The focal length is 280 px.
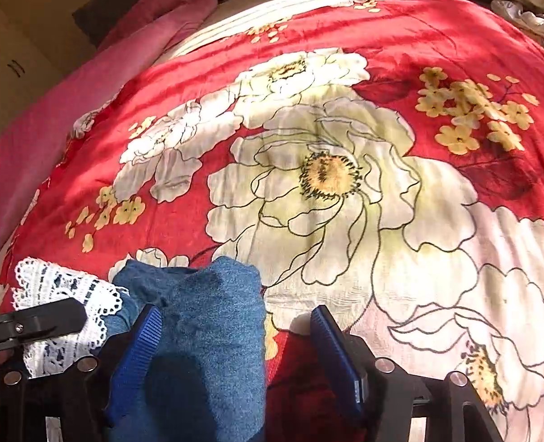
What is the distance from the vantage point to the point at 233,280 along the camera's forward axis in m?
0.12

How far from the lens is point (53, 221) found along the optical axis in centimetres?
30.1

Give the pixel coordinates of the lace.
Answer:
(58, 291)

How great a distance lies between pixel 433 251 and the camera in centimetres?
11.6

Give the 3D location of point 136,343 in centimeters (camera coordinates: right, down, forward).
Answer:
(-4.6, 4.2, 8.0)

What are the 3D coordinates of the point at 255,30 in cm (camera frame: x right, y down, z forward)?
(-1.8, -34.6, 41.5)

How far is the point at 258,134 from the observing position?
215 millimetres

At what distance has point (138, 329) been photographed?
86 millimetres

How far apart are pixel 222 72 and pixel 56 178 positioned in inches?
15.61

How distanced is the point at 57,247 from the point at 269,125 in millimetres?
286

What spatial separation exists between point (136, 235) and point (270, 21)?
47.2 cm

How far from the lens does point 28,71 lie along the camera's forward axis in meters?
1.57

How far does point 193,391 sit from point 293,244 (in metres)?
0.09

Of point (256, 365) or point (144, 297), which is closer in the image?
point (256, 365)

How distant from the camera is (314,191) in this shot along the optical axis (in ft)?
0.54

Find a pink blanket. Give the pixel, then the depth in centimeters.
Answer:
(58, 115), 49.7 centimeters

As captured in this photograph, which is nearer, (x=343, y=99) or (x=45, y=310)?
(x=45, y=310)

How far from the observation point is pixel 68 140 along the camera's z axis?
18.84 inches

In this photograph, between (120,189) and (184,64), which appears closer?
(120,189)
